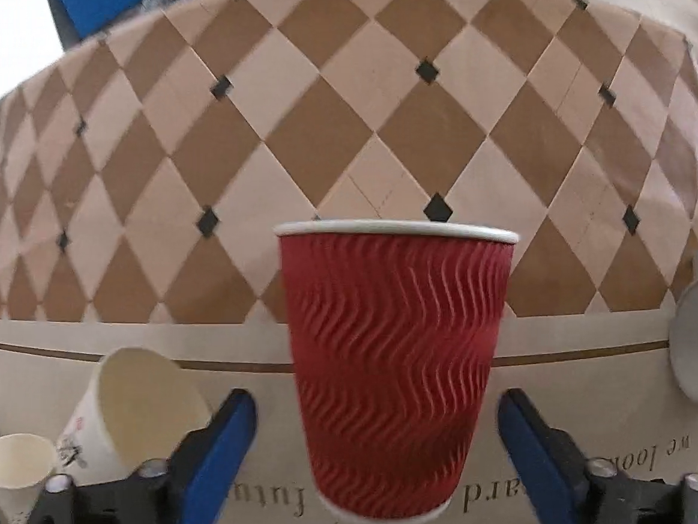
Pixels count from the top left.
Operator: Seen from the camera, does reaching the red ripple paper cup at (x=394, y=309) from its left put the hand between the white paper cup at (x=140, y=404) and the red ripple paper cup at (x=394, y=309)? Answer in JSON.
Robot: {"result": "yes"}
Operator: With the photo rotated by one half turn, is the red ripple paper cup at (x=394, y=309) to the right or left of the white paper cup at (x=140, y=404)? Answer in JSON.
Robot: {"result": "left"}
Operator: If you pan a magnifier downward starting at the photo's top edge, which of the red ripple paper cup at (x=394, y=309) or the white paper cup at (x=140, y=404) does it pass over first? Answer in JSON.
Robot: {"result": "the red ripple paper cup"}
